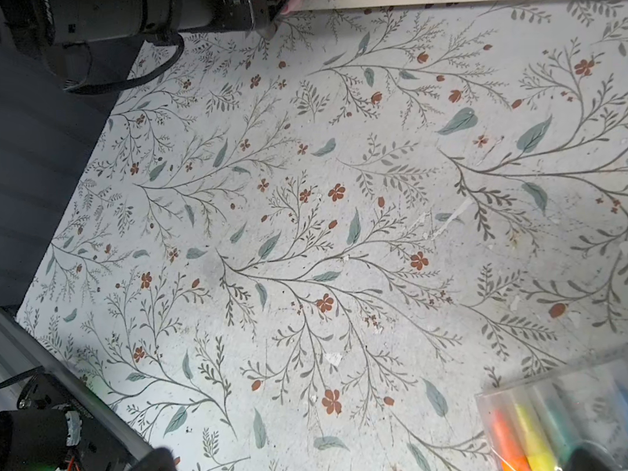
Input: Would you say the spot at pixel (359, 419) is behind the marker pack at (617, 420), depth-wise, from the camera's view?
Output: yes
Input: Compared with the spot at pixel (570, 343), is the spot at pixel (240, 345) farther from the camera?
Output: yes
Input: Estimate how far from the lens the spot at pixel (41, 112) is. Measure in centimetres.
Output: 66.3 centimetres
Input: delta depth the spot at pixel (399, 180) vs the spot at pixel (401, 365) (centimetres)?
Output: 4.8 centimetres
Input: How far does the spot at pixel (470, 154) lie from the point of view of this shot (centimetres)?
Output: 29.8 centimetres
